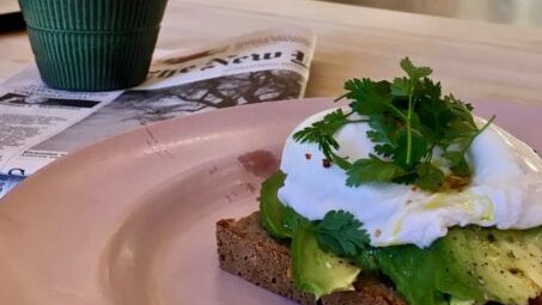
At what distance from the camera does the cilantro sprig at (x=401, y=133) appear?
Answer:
about 411 mm
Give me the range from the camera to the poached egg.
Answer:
about 397 mm
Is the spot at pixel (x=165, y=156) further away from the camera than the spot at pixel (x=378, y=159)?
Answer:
yes
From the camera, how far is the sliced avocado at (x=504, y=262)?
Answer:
about 398 mm
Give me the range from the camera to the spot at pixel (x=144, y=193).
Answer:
about 447 mm
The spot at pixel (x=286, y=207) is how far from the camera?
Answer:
about 429 mm
